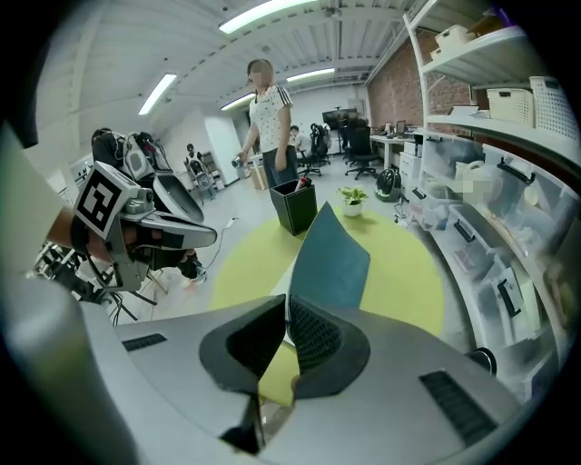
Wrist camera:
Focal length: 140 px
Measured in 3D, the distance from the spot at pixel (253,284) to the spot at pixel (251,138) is 122.1 centimetres.
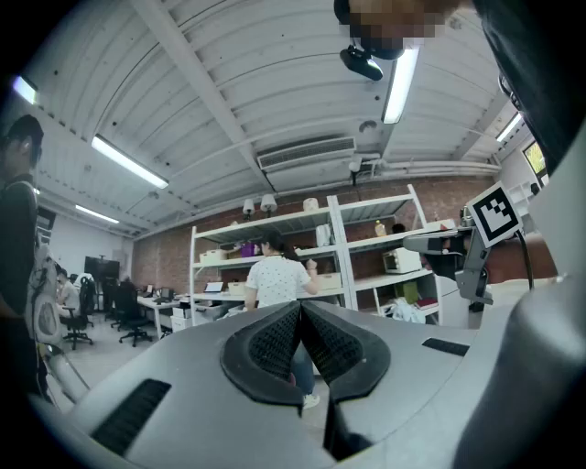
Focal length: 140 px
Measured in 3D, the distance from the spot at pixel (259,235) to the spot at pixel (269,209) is 59.1 centimetres.
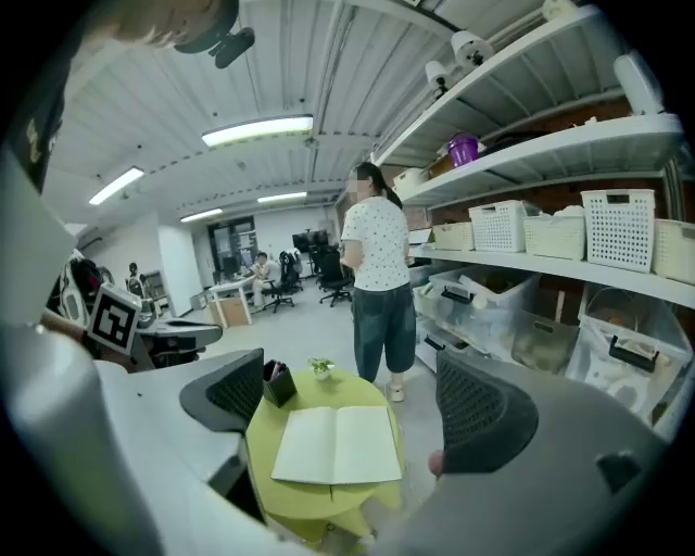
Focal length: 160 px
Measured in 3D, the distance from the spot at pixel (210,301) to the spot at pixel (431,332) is 346.8 centimetres.
